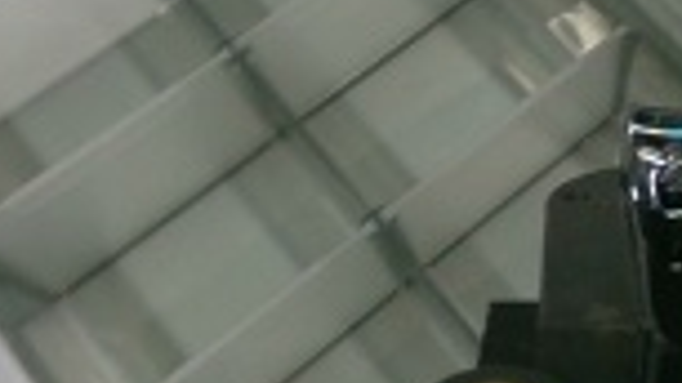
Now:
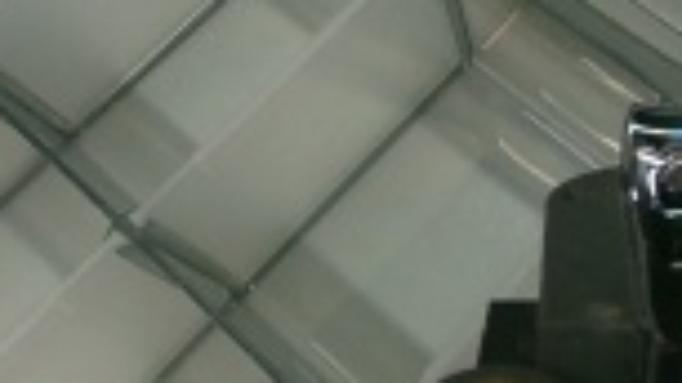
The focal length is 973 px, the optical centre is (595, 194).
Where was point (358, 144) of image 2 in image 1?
[526, 171]
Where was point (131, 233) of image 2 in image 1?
[383, 225]
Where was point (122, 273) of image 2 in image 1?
[364, 252]
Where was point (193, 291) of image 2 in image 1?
[397, 270]
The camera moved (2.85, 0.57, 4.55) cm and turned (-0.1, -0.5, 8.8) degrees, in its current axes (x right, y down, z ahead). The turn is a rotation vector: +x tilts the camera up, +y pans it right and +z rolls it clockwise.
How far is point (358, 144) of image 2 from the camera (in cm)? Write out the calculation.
In image 1: (526, 171)
Lens distortion: small
With the camera's turn undone = (526, 171) rotated by (0.1, 0.5, -8.8) degrees = (532, 179)
Parallax in x = 532 - 358 = 174 px
Pixels from centre = 532 - 595 = -63 px
Depth = (focal length * move right - pixels from centre * move ahead) / parallax = (973 * 2.85 - (-63) * 4.55) / 174 = (2773.05 - (-286.65)) / 174 = 3059.7 / 174 = 17.6 cm
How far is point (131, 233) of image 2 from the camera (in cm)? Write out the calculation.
In image 1: (383, 225)
Lens distortion: small
With the camera's turn undone = (383, 225) rotated by (0.1, 0.5, -8.8) degrees = (399, 255)
Parallax in x = 399 - 131 = 268 px
Pixels from centre = 399 - 595 = -196 px
Depth = (focal length * move right - pixels from centre * move ahead) / parallax = (973 * 2.85 - (-196) * 4.55) / 268 = (2773.05 - (-891.8)) / 268 = 3664.85 / 268 = 13.7 cm
